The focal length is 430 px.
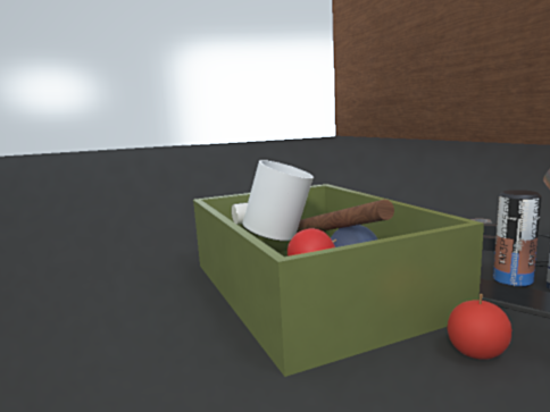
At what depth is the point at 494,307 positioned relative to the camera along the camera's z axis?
0.41 m

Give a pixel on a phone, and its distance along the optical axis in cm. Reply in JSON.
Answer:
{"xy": [521, 299], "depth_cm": 53.0}

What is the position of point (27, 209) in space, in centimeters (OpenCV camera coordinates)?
(-78.2, 1.3, 140.7)

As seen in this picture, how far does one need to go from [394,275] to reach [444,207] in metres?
0.75

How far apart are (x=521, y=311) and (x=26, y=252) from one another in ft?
3.00

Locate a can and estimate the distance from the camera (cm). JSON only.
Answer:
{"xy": [517, 237], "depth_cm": 56.8}

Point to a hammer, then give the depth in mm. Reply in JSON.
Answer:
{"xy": [349, 217], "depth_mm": 549}

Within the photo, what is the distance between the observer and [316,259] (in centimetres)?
40.6

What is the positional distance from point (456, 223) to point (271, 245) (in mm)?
370

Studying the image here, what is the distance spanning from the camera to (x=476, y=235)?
0.48m

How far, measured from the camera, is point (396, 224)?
624 millimetres

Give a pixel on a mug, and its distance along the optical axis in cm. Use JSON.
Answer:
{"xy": [276, 200], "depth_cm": 60.8}

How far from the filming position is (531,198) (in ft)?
1.82

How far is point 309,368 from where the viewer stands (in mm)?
425

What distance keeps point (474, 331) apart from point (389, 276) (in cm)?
9.8

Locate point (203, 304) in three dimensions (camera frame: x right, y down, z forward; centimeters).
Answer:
(-9.9, 13.8, 59.8)

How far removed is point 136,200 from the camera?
57.90 inches

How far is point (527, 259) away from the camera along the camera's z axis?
571 millimetres
